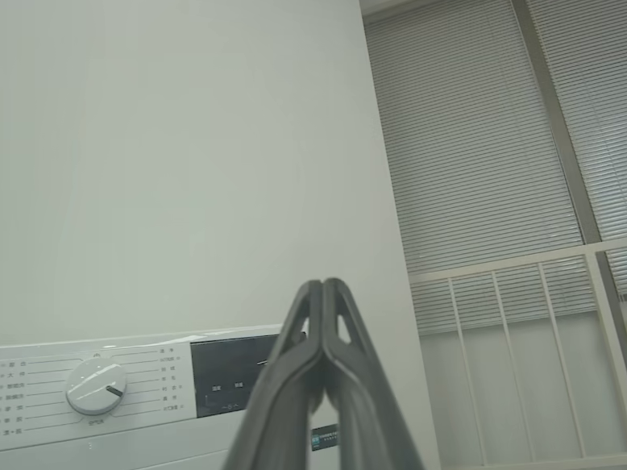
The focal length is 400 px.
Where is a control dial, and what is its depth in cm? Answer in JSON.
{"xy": [95, 386], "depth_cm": 39.8}
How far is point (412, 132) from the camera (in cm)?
203.5
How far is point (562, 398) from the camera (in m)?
1.723
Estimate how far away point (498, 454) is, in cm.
178.7
